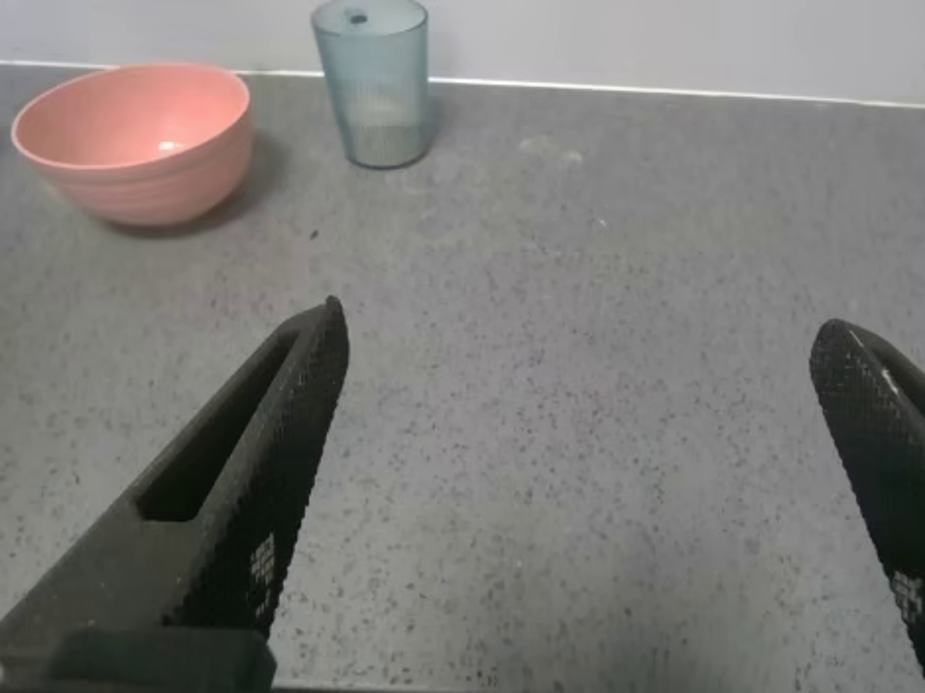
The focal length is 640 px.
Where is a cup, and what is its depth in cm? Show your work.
Pixel: (372, 83)
Edge pixels: (327, 85), (427, 83)
Size in the image = √((427 - 327)² + (85 - 83)²) = 100 px
Physical size ≈ 7.5 cm
Depth = focal length · physical size / size in the image = 640 · 7.5 / 100 = 48.0 cm
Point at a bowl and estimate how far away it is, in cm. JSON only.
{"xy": [132, 144], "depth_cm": 47.9}
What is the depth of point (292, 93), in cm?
60.6
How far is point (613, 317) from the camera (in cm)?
41.2
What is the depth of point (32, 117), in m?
0.423
